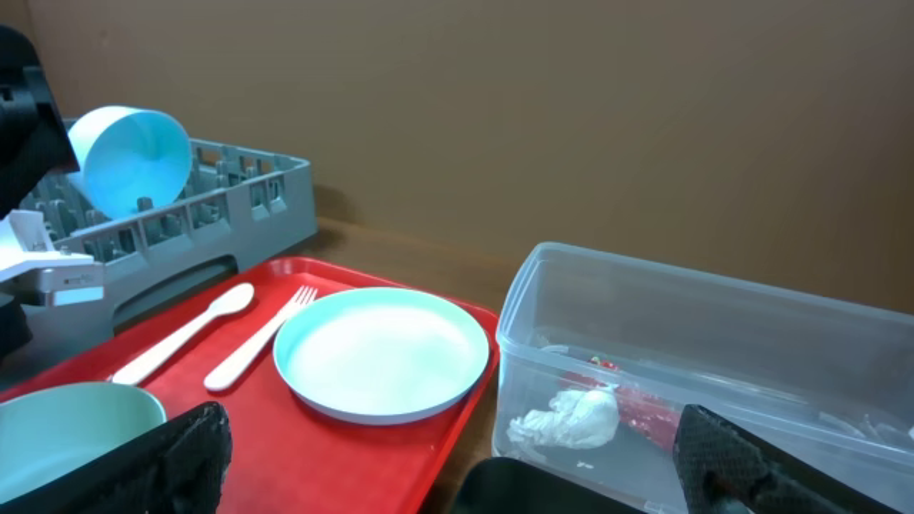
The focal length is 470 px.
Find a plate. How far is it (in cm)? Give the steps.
Position in the image: (382, 349)
Edge pixels: (274, 356), (487, 356)
Size in the image = 487 - 274 = 213 px
Actual size ≈ 17.7 cm
Depth = focal length * actual size / size in the image = 470 * 17.7 / 213 = 39.1 cm
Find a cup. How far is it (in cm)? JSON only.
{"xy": [132, 142], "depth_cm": 46.2}
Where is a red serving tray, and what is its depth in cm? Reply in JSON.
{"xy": [316, 464], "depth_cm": 30.3}
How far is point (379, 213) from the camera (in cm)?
68.4
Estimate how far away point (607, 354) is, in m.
0.435
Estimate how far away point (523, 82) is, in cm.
54.1
